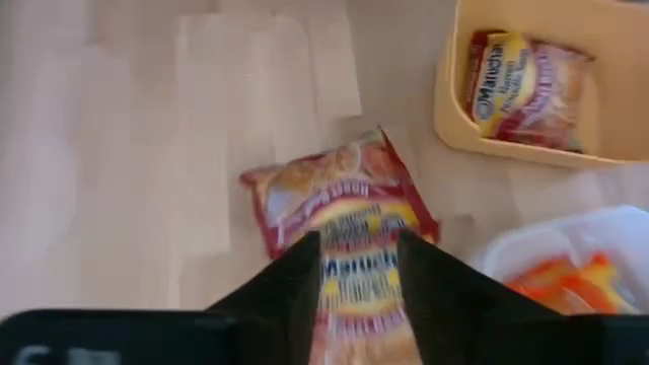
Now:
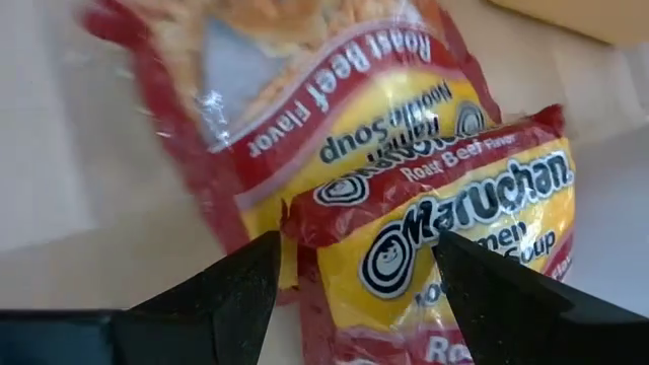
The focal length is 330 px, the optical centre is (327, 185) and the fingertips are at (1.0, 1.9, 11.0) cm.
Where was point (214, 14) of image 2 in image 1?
[275, 181]
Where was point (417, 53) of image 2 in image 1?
[359, 193]
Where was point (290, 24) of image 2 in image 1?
[300, 184]
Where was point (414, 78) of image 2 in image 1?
[355, 204]
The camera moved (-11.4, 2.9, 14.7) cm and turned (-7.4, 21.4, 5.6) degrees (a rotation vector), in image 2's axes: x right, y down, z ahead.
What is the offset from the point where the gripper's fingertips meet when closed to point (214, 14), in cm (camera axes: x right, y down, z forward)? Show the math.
Match in image 1: (275, 181)
Lens distortion: small
Without the rotation = (275, 181) rotated by (7.4, -21.4, -5.6) degrees = (130, 147)
Parallax in y = 147 − 14 = 133 px
Pixels from centre = 147 − 185 = -38 px
Depth = (focal length × move down − pixels from centre × move ahead) / parallax = (330 × 2.9 − (-38) × 14.7) / 133 = (957 − (-558.6)) / 133 = 1515.6 / 133 = 11.4 cm
Right of the camera = (x − centre x) × depth / focal length = (214 − 327) × 11.4 / 330 = -3.9 cm
Down from the camera = (y − centre y) × depth / focal length = (14 − 185) × 11.4 / 330 = -5.9 cm
From the fingertips = (right, down, depth) − fingertips = (-3.9, -5.9, 11.4) − (1.0, 1.9, 11.0) = (-4.9, -7.8, 0.4) cm
Between the fingers? no
